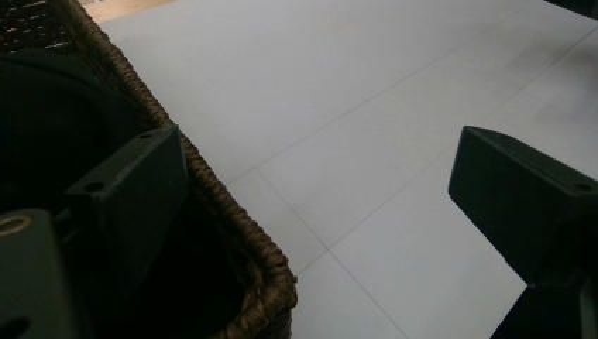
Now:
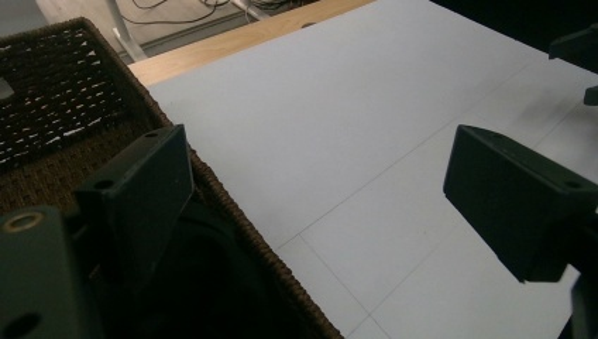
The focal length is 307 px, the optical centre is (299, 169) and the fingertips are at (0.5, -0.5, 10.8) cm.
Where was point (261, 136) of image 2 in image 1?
[223, 73]
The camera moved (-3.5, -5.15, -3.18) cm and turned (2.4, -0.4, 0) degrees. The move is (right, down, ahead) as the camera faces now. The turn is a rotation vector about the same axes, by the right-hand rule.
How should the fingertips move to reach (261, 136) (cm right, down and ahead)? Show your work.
Same point in image 1: (223, 73)
Lens distortion: small
Without the rotation = (223, 73) rotated by (-2.4, 0.4, 0) degrees = (226, 87)
Parallax in y = 87 - 136 = -49 px
Pixels from centre = 87 - 169 = -82 px
Depth = (focal length * move down - pixels from centre * move ahead) / parallax = (307 * (-5.15) - (-82) * (-3.18)) / (-49) = (-1581.05 - 260.76) / (-49) = -1841.81 / (-49) = 37.6 cm
Right of the camera = (x - centre x) * depth / focal length = (261 - 299) * 37.6 / 307 = -4.7 cm
Down from the camera = (y - centre y) * depth / focal length = (136 - 169) * 37.6 / 307 = -4.0 cm
Offset = (right, down, depth) - fingertips = (-4.7, -4.0, 37.6) - (0.5, -0.5, 10.8) = (-5.2, -3.5, 26.8) cm
If I closed now, would that point be between the fingertips? no
